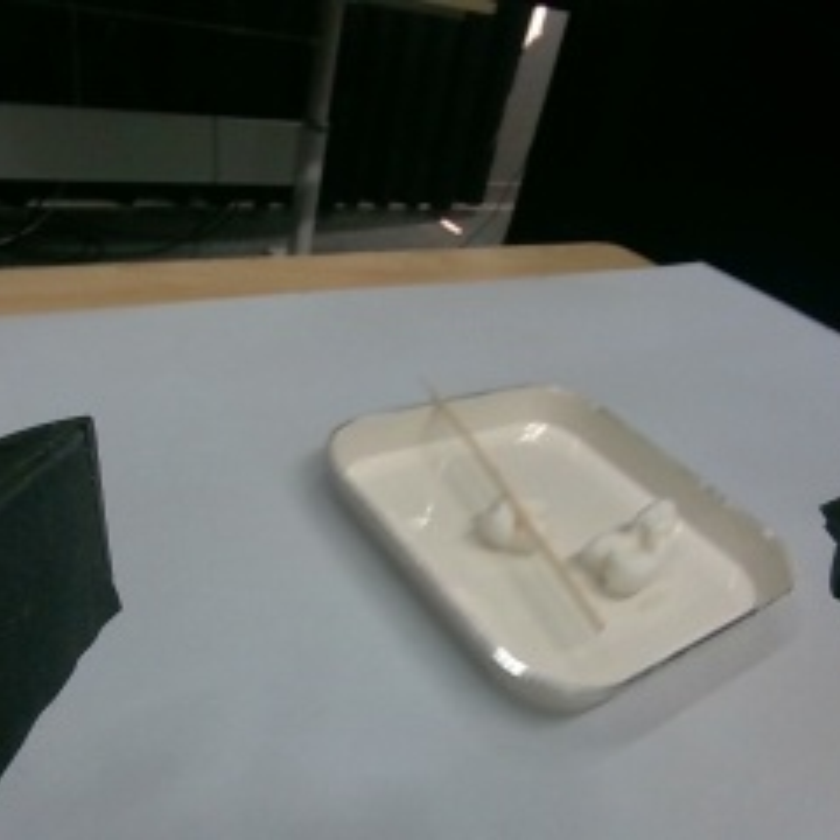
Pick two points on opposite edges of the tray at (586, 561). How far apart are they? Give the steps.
Actual span ≈ 14.4 cm
Opposite edges: (458, 396), (673, 654)
Span in pixels = √((673 - 458)² + (654 - 396)²) = 336 px
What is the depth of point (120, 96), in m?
1.619
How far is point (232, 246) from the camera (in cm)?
198.2
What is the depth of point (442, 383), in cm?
39.9
